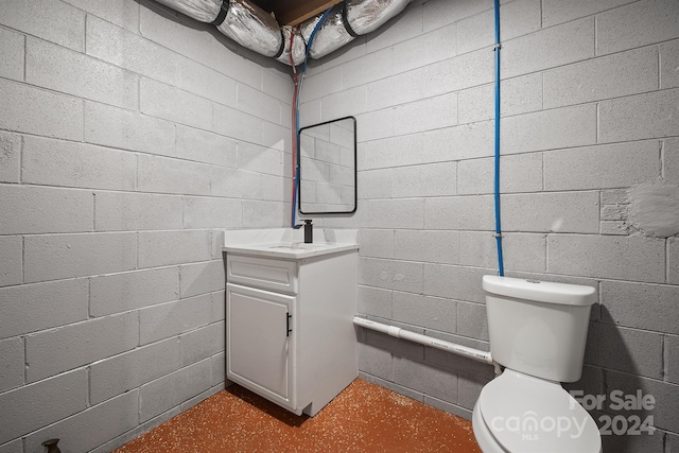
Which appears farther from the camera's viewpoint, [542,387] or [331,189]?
[331,189]

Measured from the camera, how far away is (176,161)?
4.84 ft

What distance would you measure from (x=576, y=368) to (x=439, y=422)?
0.72 m

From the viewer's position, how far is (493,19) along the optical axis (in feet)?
4.58

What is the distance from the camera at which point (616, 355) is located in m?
1.16

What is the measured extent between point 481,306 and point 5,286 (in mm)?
2028

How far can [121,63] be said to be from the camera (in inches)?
50.3

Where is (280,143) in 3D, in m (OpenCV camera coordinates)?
(-0.44, -0.62, 2.06)

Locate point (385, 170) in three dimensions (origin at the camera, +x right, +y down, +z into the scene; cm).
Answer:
(29, -36, 173)

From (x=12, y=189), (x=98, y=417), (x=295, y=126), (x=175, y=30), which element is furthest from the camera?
(x=295, y=126)

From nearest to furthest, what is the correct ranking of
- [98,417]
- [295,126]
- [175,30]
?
[98,417] < [175,30] < [295,126]

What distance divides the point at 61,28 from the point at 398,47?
1622mm

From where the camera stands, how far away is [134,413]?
133 centimetres

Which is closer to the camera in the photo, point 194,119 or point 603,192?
point 603,192

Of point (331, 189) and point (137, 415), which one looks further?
point (331, 189)

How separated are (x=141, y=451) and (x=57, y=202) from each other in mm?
1162

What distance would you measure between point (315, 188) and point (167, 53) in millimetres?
1136

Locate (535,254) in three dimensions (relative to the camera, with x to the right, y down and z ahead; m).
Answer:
(0.94, 0.13, 1.31)

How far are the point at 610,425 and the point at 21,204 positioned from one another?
8.39 feet

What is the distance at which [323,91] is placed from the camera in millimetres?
1988

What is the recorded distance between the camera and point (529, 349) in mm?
1130

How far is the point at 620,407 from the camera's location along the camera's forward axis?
45.7 inches

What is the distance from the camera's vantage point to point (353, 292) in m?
1.80
